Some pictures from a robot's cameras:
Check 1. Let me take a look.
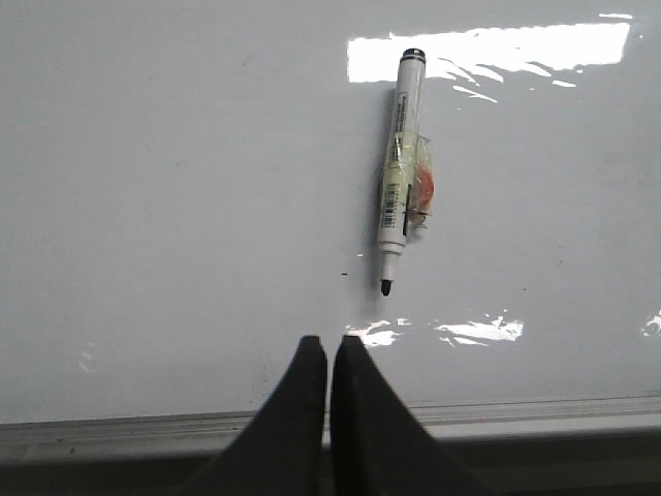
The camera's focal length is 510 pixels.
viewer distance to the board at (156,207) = 27.7 cm
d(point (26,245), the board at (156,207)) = 6.8 cm
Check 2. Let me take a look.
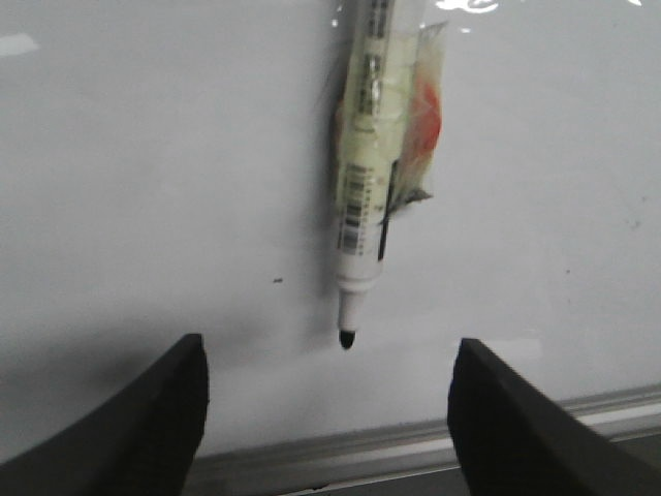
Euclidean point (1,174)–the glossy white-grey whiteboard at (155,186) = 4.0 cm
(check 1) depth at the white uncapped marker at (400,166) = 26.3 cm
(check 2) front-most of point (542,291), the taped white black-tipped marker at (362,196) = The taped white black-tipped marker at (362,196)
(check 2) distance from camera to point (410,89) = 12.5 cm
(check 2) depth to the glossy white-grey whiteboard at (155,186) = 14.7 cm
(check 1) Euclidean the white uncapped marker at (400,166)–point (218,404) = 15.1 cm
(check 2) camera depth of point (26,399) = 17.0 cm
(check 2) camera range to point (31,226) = 14.8 cm
